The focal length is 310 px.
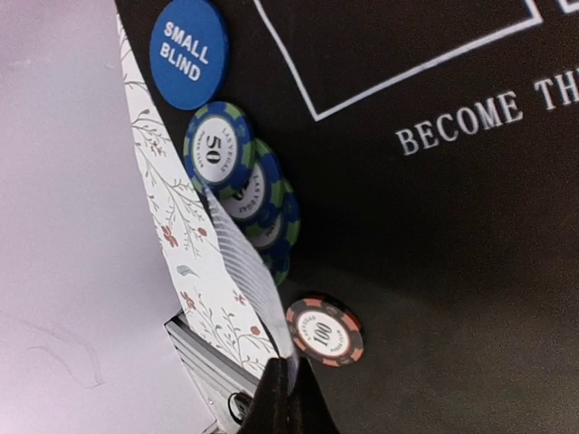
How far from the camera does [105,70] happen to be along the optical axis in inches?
7.99

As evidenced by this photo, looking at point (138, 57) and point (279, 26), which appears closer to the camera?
point (279, 26)

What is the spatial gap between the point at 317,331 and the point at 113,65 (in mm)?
246

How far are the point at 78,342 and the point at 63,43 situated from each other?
269 millimetres

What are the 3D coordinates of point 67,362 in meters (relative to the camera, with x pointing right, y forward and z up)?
(-0.221, 0.231, -0.150)

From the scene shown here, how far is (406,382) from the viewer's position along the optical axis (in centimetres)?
11.8

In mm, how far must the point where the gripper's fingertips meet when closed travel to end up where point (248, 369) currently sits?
152

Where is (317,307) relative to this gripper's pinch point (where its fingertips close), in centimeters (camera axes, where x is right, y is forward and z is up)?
(1.3, 3.4, 1.1)

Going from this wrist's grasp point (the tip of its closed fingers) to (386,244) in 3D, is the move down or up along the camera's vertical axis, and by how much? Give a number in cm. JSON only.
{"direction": "up", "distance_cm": 4.2}

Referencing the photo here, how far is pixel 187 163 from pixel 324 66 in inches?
2.93

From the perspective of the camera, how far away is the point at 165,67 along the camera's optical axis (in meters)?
0.119

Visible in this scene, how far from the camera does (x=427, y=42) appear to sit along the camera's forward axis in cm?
6.3

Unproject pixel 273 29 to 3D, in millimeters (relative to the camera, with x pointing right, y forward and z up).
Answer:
(-4, 87, 59)

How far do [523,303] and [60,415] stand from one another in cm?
40.7

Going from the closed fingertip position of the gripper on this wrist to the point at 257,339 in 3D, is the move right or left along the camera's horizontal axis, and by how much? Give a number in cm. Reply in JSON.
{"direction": "left", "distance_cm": 1.9}

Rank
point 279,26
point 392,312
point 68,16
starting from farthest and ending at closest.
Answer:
point 68,16
point 392,312
point 279,26

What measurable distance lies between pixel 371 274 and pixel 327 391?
102mm

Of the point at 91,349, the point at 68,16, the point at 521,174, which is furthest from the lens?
the point at 91,349

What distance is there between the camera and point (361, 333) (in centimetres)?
12.0

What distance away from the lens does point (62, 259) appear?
21.5 cm

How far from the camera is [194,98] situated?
116 mm

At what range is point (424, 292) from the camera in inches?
3.71

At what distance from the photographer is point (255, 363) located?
210mm

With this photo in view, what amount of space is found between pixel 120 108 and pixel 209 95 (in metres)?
0.163

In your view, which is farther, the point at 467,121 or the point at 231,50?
the point at 231,50

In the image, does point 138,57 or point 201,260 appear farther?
point 201,260

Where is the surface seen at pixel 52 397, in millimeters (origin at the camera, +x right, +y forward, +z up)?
(-246, 218, -193)
